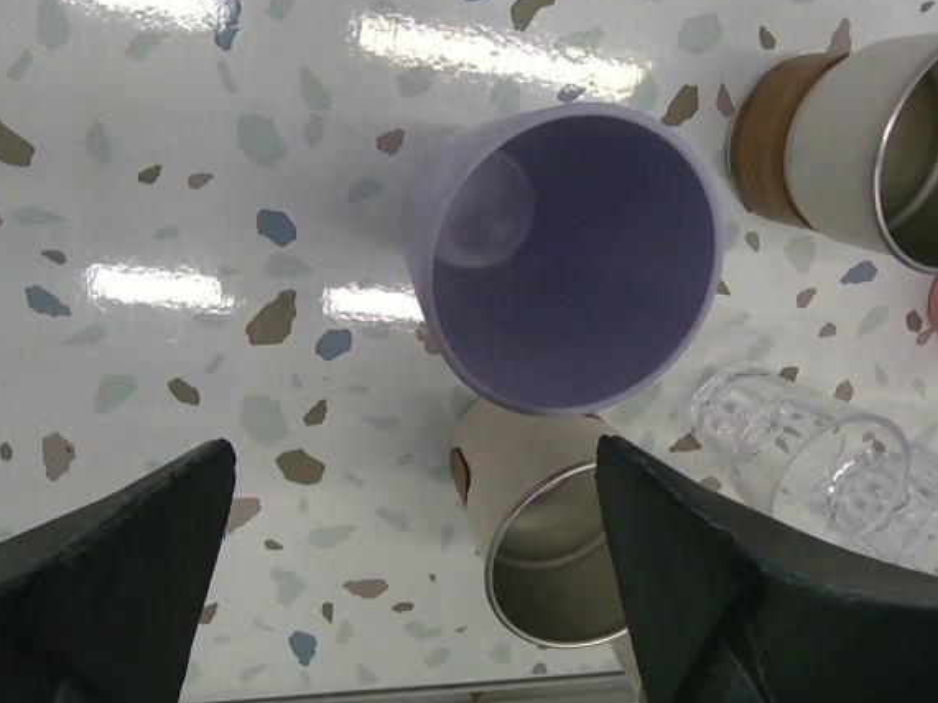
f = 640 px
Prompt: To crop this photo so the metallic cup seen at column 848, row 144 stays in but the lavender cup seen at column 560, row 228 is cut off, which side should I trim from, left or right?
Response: left

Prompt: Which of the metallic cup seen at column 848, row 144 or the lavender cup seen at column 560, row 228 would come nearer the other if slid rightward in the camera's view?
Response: the lavender cup

